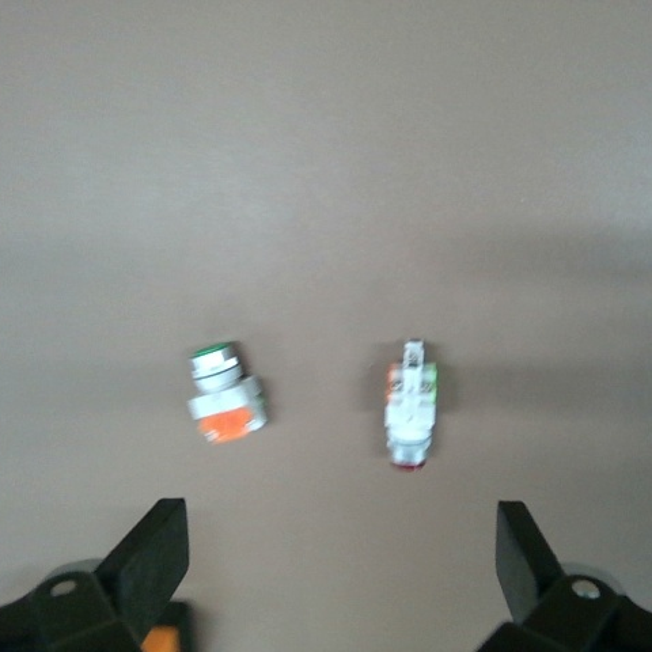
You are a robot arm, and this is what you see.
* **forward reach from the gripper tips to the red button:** 167 millimeters.
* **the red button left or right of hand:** Right.
